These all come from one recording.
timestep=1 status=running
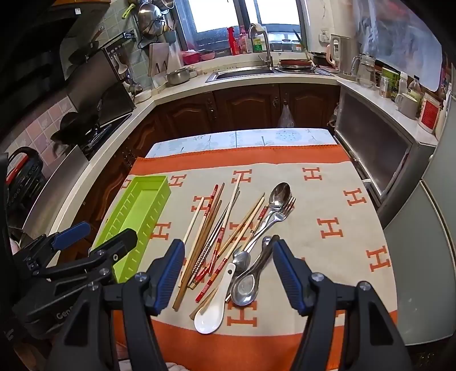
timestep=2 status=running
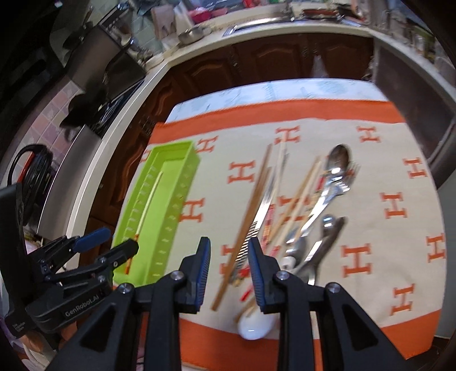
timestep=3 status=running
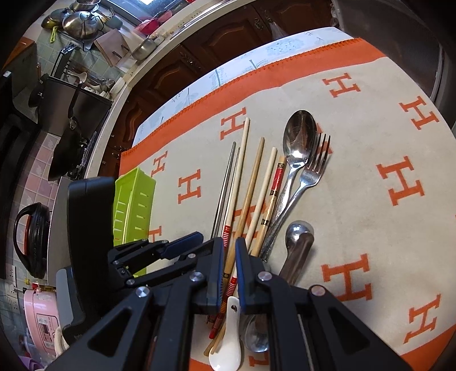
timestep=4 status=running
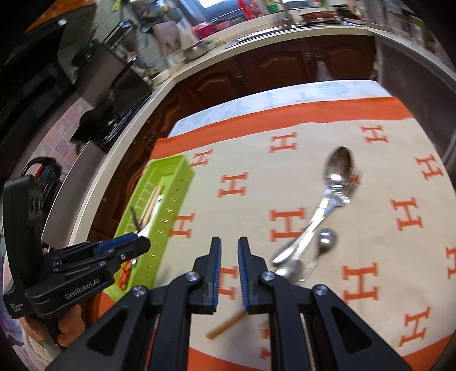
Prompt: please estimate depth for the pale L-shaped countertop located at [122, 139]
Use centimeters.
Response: 47.8

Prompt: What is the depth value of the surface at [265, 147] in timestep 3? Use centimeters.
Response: 20.3

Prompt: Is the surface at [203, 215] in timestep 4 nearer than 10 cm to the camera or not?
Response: Nope

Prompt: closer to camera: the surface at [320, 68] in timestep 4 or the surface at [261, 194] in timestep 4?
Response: surface at [261, 194] in timestep 4

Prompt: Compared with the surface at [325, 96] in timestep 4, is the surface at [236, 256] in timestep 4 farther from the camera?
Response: Nope

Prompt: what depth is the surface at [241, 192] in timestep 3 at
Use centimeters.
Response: 20.3

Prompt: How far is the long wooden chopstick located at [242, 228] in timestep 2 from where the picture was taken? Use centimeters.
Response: 25.6

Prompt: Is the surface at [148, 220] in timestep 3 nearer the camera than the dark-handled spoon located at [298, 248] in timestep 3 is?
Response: Nope

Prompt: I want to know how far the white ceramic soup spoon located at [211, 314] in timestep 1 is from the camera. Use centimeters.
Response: 22.5

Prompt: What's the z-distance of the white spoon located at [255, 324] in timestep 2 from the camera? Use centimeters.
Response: 18.1

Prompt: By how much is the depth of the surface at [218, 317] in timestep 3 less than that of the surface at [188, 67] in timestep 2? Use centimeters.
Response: 54.2

